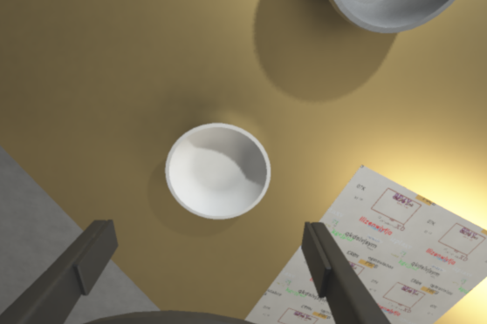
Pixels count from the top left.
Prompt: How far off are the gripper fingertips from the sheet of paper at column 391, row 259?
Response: 24.2 centimetres

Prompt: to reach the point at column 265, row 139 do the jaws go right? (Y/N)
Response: Y

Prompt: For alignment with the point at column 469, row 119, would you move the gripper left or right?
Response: right

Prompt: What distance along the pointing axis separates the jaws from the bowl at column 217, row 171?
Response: 10.3 centimetres

